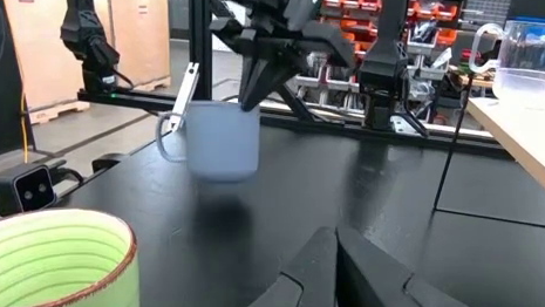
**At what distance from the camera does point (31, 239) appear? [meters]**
0.217

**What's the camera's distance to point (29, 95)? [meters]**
3.080

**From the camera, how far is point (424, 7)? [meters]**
2.096

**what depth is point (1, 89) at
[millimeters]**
2764

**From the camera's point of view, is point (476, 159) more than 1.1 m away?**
no

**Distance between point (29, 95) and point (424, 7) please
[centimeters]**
290.6

